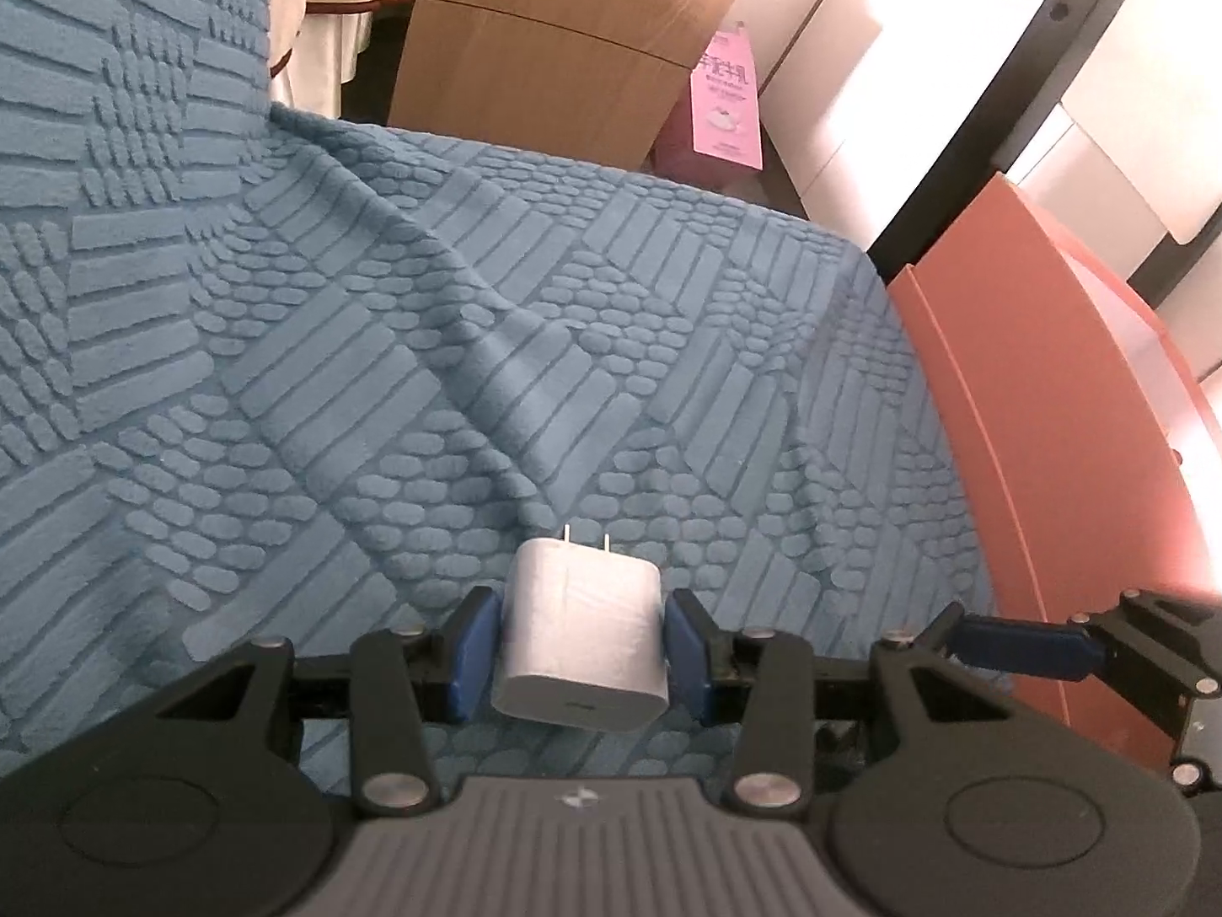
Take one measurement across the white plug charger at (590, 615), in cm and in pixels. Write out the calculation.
Actual size ≈ 4.4 cm
Opposite edges: (576, 726), (599, 549)
Size in pixels = sqrt((599 - 576)^2 + (726 - 549)^2) = 178 px
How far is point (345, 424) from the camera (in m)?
0.199
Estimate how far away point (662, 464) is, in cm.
23.1
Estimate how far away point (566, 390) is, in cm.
23.5
